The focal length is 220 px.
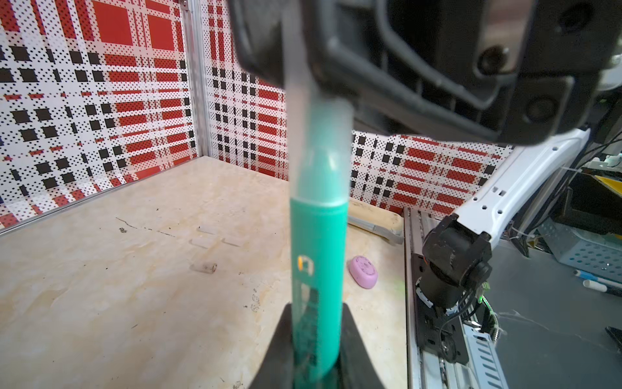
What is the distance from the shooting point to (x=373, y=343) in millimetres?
320

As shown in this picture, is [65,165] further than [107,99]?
No

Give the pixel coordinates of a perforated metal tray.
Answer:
(585, 252)

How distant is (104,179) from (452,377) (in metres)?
0.82

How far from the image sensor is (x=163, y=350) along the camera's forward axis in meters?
0.28

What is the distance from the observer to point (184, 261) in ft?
1.29

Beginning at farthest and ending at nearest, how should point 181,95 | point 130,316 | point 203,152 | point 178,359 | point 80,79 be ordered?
point 203,152 > point 181,95 > point 80,79 > point 130,316 > point 178,359

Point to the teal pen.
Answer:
(316, 242)

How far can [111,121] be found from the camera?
0.55 m

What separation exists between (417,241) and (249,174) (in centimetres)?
52.3

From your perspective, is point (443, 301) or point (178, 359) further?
point (443, 301)

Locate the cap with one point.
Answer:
(317, 151)

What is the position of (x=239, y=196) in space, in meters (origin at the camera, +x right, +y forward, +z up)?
(-0.203, 0.595, -0.012)

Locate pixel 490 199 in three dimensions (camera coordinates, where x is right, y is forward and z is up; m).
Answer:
(0.256, 0.317, -0.009)

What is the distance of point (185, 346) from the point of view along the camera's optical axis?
0.28 meters

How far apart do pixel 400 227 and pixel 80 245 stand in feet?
2.09

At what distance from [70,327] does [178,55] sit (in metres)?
0.67

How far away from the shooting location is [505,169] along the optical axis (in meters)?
0.32

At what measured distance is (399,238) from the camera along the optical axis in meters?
0.50

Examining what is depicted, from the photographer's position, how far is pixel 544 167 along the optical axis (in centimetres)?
30.4
